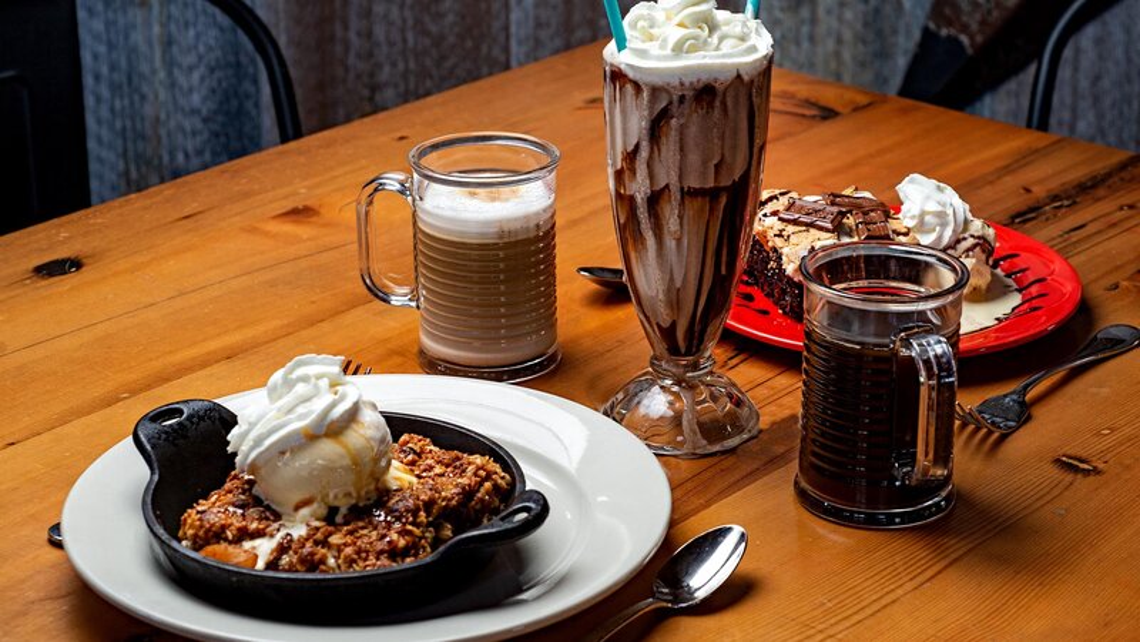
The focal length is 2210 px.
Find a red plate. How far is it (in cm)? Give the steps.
Pixel: (1009, 333)
Edges: (724, 324), (1078, 287)
Apparent size = sqrt((1078 - 724)^2 + (324 - 287)^2) = 356 px
Real size: about 20.1 cm
Distance = focal length * real size / apparent size = 2210 * 20.1 / 356 = 124.8 cm
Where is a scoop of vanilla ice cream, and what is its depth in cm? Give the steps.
Pixel: (312, 441)
Edges: (291, 361), (327, 512)
Apparent size = sqrt((327 - 291)^2 + (512 - 361)^2) = 155 px
Real size: about 6.9 cm
Distance = focal length * real size / apparent size = 2210 * 6.9 / 155 = 98.4 cm
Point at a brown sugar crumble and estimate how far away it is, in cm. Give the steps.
Pixel: (355, 528)
Edges: (184, 542), (509, 491)
Apparent size = sqrt((509 - 184)^2 + (542 - 491)^2) = 329 px
Real size: about 14.4 cm
Distance = focal length * real size / apparent size = 2210 * 14.4 / 329 = 96.7 cm
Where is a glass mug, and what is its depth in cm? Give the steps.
Pixel: (878, 383)
Edges: (872, 525), (884, 243)
Apparent size = sqrt((884 - 872)^2 + (525 - 243)^2) = 282 px
Real size: about 13.0 cm
Distance = focal length * real size / apparent size = 2210 * 13.0 / 282 = 101.9 cm
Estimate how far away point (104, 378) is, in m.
1.188
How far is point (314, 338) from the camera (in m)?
1.239
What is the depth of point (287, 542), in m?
0.951
